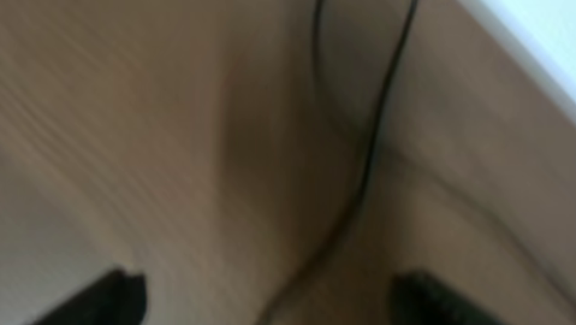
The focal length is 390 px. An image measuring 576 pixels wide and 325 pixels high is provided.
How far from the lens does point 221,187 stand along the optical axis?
0.25 meters

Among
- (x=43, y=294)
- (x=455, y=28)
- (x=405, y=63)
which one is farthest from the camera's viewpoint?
(x=455, y=28)

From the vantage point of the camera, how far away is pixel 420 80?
314 millimetres

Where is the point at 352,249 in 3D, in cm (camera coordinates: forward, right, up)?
(27.2, 4.4, -6.0)

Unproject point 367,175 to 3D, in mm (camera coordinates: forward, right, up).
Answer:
(285, 57, -9)

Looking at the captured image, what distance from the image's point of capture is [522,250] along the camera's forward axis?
0.31 m

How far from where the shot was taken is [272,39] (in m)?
0.28

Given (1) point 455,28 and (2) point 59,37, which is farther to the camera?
(1) point 455,28

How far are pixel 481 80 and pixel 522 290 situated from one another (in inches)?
6.65

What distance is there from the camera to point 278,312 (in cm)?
25.0

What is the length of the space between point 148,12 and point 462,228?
275 millimetres

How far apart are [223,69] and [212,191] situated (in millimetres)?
86

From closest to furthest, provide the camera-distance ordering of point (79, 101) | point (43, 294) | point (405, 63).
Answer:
point (43, 294), point (79, 101), point (405, 63)

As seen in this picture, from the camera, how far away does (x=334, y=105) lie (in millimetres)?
289

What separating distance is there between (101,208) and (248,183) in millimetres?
92

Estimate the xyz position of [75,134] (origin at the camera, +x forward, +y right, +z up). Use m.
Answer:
(0.234, -0.132, 0.017)

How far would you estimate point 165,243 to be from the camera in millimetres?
238

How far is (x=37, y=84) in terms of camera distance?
233 millimetres

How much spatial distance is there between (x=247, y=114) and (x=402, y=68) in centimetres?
13.3

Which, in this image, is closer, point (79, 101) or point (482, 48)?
point (79, 101)

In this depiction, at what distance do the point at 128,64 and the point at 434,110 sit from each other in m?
0.23

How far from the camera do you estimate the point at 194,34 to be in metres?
0.27

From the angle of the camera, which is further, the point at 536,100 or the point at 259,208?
the point at 536,100
